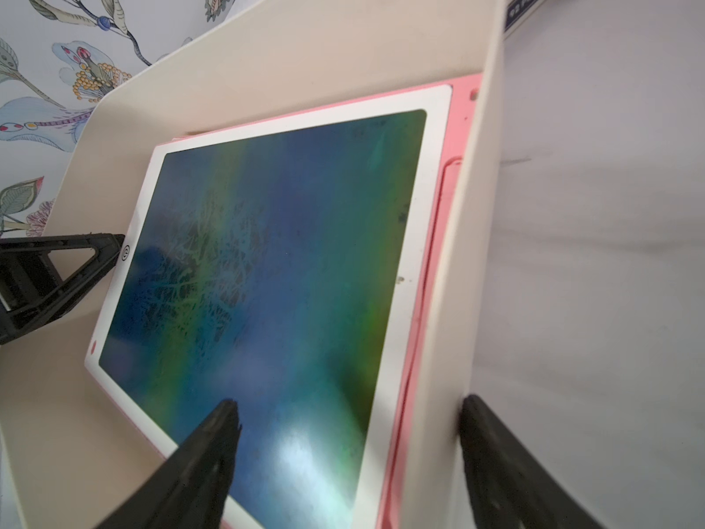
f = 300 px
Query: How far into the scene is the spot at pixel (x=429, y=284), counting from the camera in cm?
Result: 10.4
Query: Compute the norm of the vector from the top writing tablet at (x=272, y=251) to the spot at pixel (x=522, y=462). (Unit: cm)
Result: 12.4
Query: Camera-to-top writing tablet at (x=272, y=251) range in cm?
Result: 15.1
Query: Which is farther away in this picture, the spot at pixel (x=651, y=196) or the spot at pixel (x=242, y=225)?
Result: spot at pixel (x=242, y=225)
